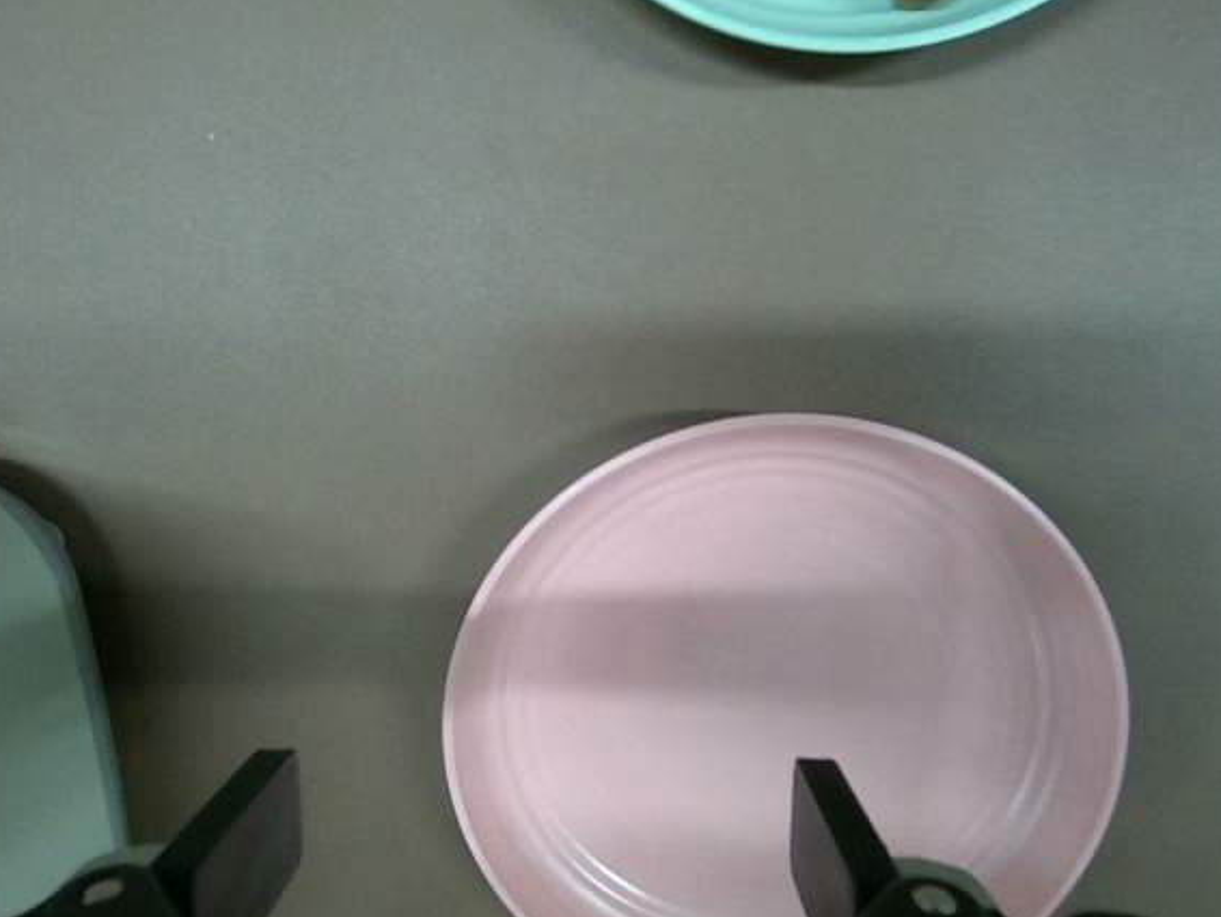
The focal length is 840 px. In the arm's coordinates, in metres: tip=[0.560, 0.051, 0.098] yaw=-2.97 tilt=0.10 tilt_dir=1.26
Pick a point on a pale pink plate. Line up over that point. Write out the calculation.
Pale pink plate: pixel (758, 594)
Spot straight below the gripper: (581, 630)
Gap right in the image ≈ 0.055 m
Gap up in the image ≈ 0.011 m
Image right, in the arm's axes = (cos(yaw), sin(yaw)) = (cos(-2.97), sin(-2.97)) = (-0.985, -0.171)
Image up, in the arm's axes = (-sin(yaw), cos(yaw)) = (0.171, -0.985)
Move = gap right * image right + gap up * image up = 0.055 * (-0.985, -0.171) + 0.011 * (0.171, -0.985) = (-0.052, -0.020) m
New position = tip + move = (0.560, 0.051) + (-0.052, -0.020) = (0.508, 0.031) m
Distance to move = sqrt((-0.052)^2 + (-0.020)^2) = 0.056 m
Already lined up (within 0.02 m)? 0.056 >= 0.02, so no
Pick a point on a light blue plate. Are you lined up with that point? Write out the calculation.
Light blue plate: pixel (788, 3)
Spot straight below the gripper: (581, 630)
Gap right in the image ≈ 0.058 m
Gap up in the image ≈ 0.174 m
Image right, in the arm's axes = (cos(yaw), sin(yaw)) = (cos(-2.97), sin(-2.97)) = (-0.985, -0.171)
Image up, in the arm's axes = (-sin(yaw), cos(yaw)) = (0.171, -0.985)
Move = gap right * image right + gap up * image up = 0.058 * (-0.985, -0.171) + 0.174 * (0.171, -0.985) = (-0.027, -0.181) m
New position = tip + move = (0.560, 0.051) + (-0.027, -0.181) = (0.533, -0.130) m
Distance to move = sqrt((-0.027)^2 + (-0.181)^2) = 0.183 m
Lined up (within 0.02 m)? 0.183 >= 0.02, so no
